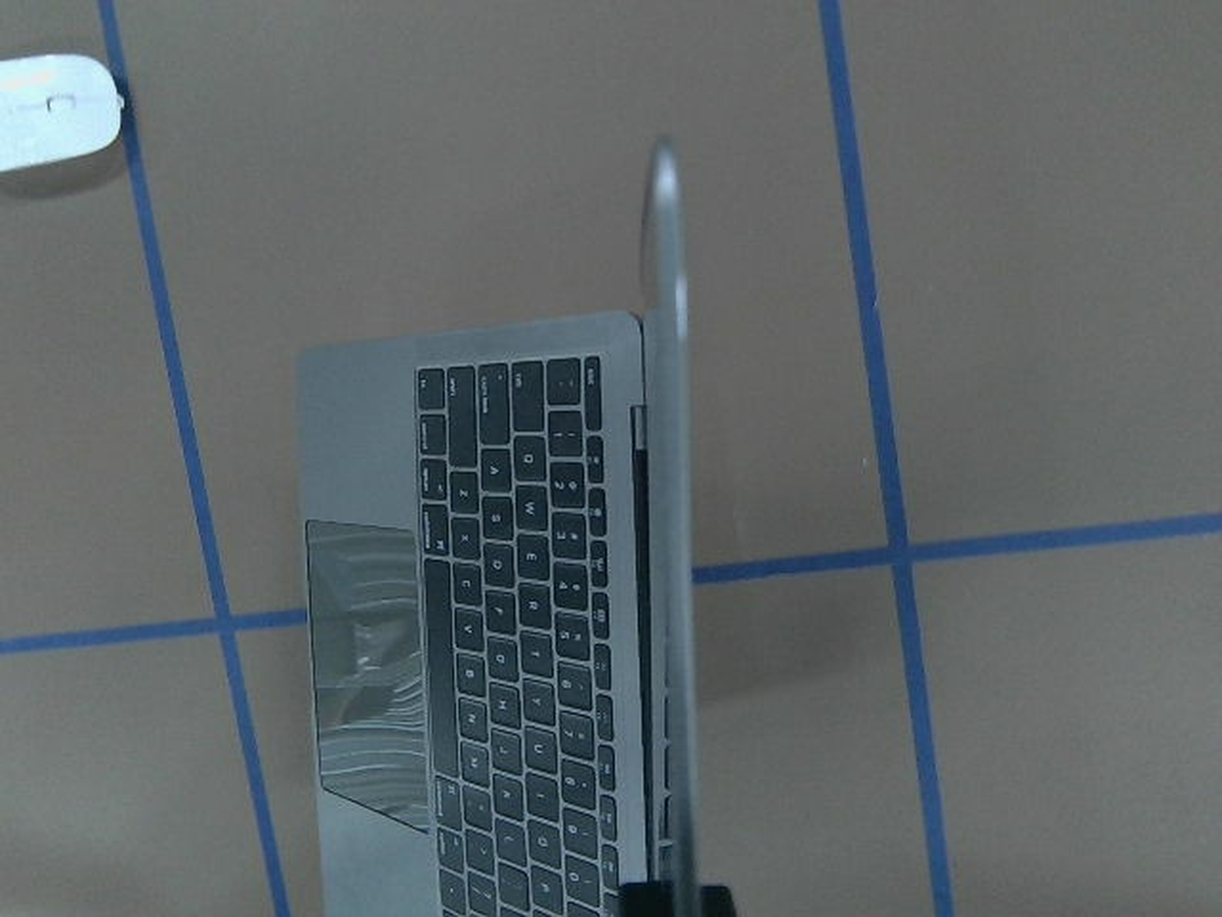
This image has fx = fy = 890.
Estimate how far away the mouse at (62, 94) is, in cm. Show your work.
Real span ≈ 5.8 cm
Edges: (62, 54), (62, 159)
Apparent span = 159 - 54 = 105 px
Distance = focal length * real span / apparent span = 890 * 5.8 / 105 = 49.2 cm
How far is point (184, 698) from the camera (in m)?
0.55
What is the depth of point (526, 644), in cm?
34.9
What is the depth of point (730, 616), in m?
0.49
